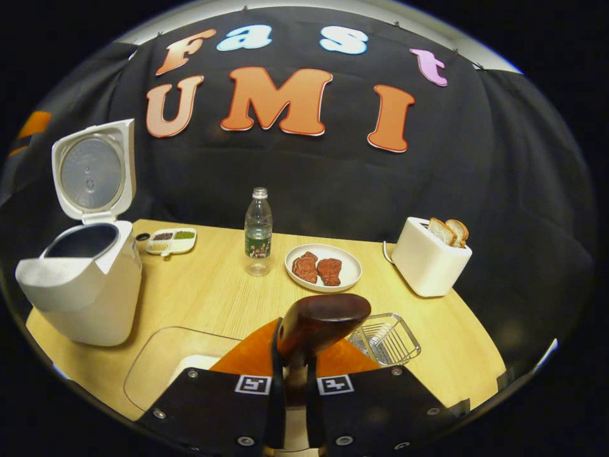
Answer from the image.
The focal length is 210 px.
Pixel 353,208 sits 79 centimeters from the camera.
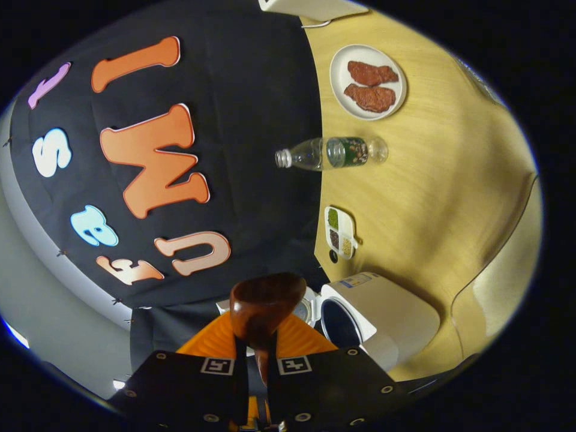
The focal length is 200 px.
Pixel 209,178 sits 60 centimeters from the camera.
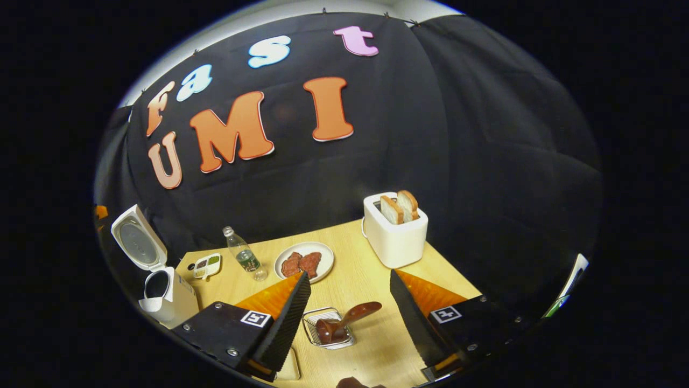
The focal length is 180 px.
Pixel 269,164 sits 63 centimeters from the camera.
